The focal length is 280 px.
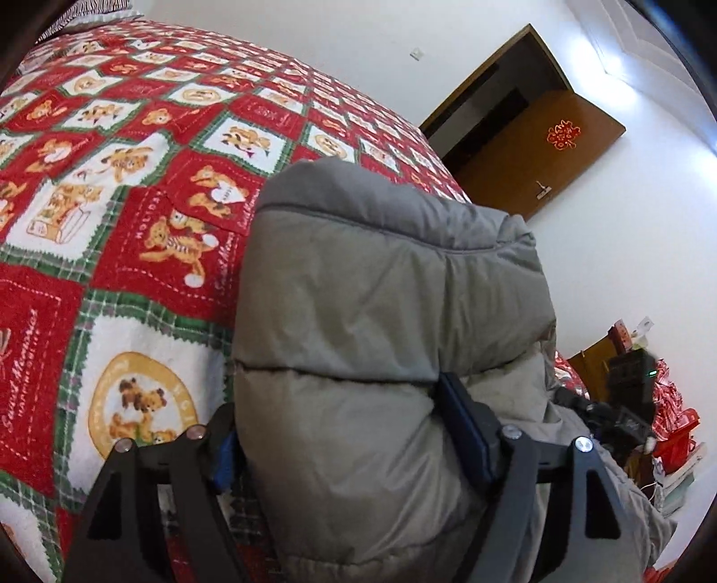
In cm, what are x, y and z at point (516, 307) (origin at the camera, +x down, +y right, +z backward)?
(0.0, 7.3, -10.6)

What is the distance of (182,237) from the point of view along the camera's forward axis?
131 mm

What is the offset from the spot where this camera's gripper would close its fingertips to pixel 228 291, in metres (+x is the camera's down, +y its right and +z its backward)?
(-0.043, -0.064, -0.005)

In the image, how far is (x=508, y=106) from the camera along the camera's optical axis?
101.85 inches

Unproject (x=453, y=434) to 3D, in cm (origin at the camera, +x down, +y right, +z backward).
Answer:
(4.6, 3.7, -8.7)

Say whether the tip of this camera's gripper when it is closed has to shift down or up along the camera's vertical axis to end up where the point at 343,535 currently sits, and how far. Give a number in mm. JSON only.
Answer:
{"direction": "down", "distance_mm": 29}

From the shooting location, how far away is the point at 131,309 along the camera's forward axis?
94 mm

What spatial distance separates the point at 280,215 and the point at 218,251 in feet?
0.25

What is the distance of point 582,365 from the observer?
3.046 feet

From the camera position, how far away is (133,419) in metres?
0.07

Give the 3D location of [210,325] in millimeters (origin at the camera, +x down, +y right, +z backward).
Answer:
(9, -67, -120)

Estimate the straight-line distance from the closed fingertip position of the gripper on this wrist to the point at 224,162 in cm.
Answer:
19.0

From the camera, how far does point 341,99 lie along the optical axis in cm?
58.0

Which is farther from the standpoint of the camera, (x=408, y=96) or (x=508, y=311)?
(x=408, y=96)

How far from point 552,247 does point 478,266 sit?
2.17 metres

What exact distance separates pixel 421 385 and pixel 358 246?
55mm

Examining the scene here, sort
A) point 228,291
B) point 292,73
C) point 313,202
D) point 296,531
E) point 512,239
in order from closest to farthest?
point 296,531 → point 313,202 → point 512,239 → point 228,291 → point 292,73

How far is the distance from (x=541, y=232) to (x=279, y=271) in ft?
7.62

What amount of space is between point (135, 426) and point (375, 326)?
10.1cm

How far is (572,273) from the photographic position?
1.48 m

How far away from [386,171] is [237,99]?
24.1 cm

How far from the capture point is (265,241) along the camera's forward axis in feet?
0.29

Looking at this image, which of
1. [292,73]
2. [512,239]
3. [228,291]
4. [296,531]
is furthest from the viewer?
[292,73]

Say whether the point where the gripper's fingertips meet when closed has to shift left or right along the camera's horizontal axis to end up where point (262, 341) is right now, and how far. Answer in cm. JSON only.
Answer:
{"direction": "left", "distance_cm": 2.7}

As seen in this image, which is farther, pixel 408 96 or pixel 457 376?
pixel 408 96

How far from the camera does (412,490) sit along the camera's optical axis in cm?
6.8

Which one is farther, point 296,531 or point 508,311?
point 508,311
